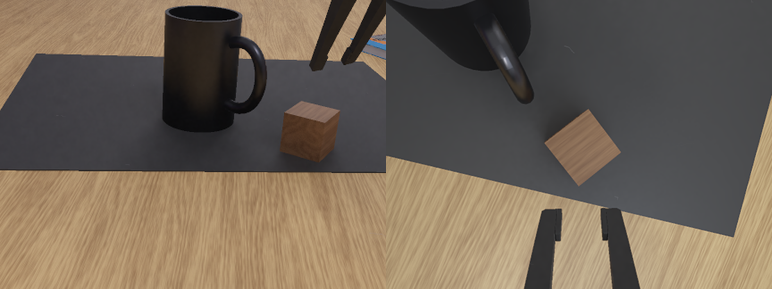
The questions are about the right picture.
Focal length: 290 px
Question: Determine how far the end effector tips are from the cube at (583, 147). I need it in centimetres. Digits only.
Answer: 5.6

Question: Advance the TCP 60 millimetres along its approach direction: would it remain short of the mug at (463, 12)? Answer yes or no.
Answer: No

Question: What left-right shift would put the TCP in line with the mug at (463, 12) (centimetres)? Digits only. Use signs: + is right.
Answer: -4.5

